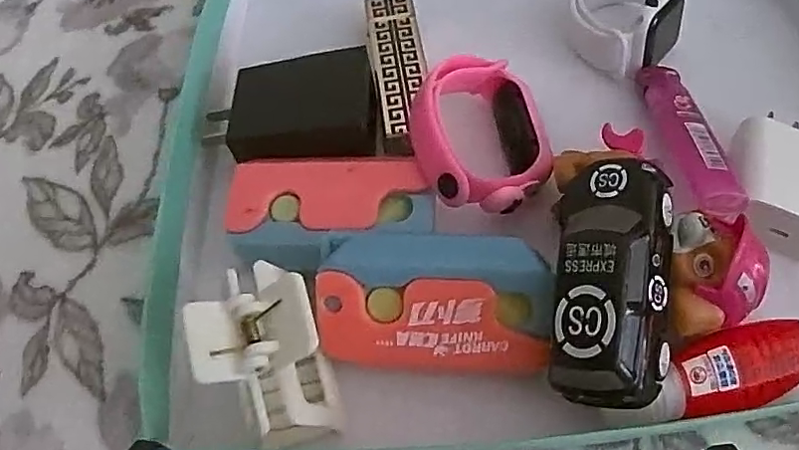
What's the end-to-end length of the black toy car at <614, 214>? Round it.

0.07 m

